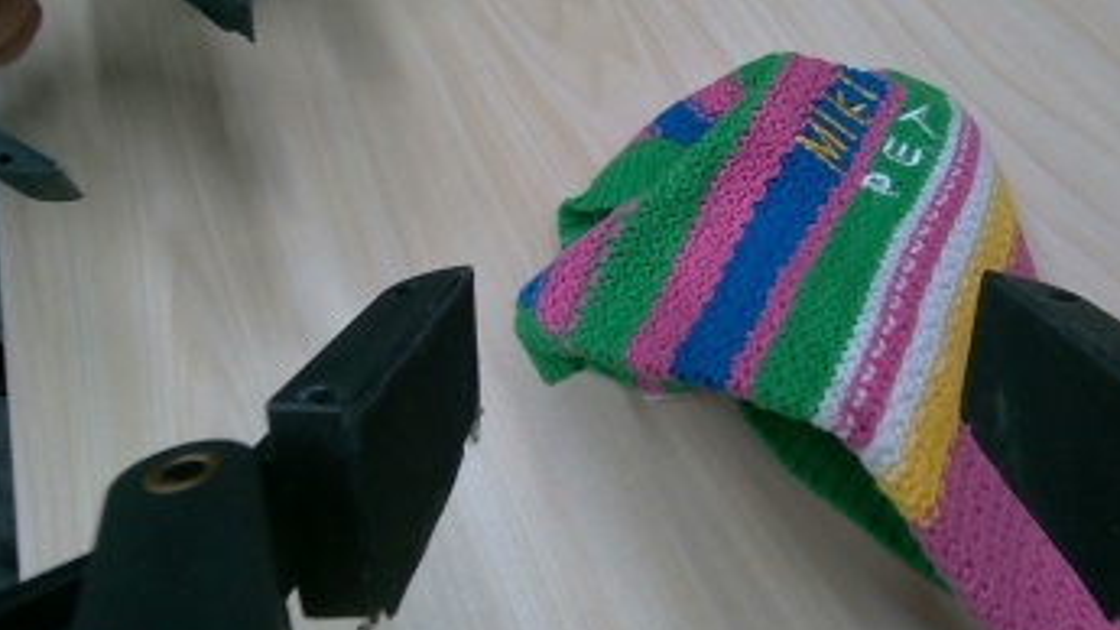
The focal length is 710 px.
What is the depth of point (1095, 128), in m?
0.23
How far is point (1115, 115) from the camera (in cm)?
23.4
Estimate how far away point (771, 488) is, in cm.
20.1
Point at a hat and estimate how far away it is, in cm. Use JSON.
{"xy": [787, 232], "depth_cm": 16.5}
